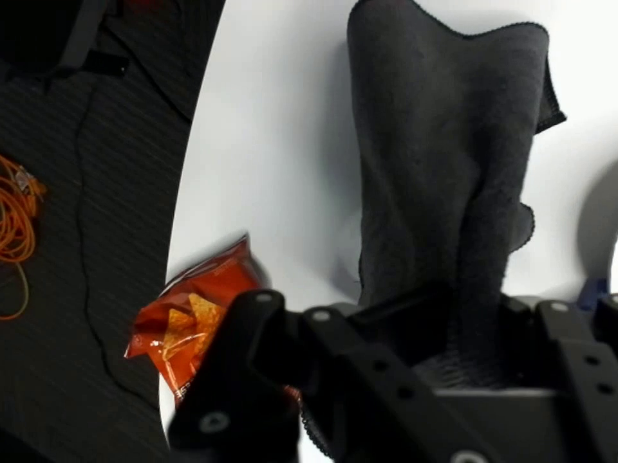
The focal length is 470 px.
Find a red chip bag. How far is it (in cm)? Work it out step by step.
Location: (196, 308)
Edges: (154, 364), (245, 236)
Size in the image = √((245 − 154)² + (364 − 236)²) = 157 px
True size ≈ 11.4 cm
Depth = focal length × true size / size in the image = 470 × 11.4 / 157 = 34.1 cm
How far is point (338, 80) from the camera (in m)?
0.311
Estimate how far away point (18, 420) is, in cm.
148.3
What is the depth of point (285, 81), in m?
0.316
